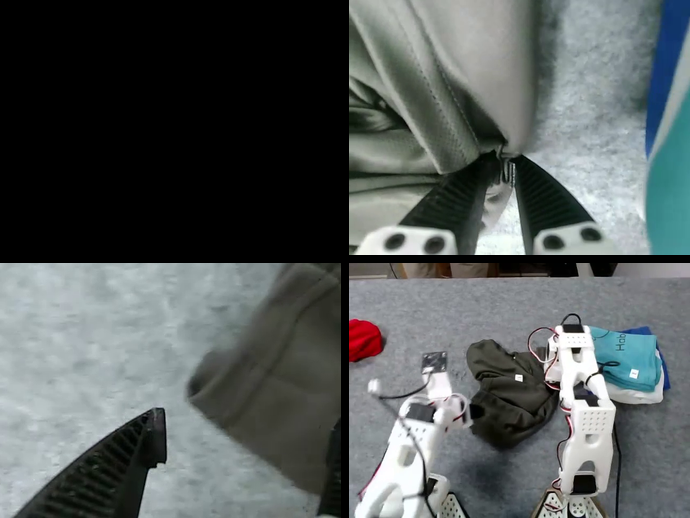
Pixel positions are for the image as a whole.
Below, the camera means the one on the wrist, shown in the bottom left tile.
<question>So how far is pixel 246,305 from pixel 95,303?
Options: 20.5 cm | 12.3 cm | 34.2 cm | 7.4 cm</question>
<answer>7.4 cm</answer>
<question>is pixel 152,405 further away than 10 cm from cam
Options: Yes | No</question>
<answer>Yes</answer>
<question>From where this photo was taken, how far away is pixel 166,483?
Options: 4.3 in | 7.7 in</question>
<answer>7.7 in</answer>
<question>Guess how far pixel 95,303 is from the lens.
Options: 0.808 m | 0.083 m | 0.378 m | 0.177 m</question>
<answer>0.177 m</answer>
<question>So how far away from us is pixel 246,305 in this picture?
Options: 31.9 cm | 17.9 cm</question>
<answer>17.9 cm</answer>
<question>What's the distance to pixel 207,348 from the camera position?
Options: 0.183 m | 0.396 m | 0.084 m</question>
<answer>0.183 m</answer>
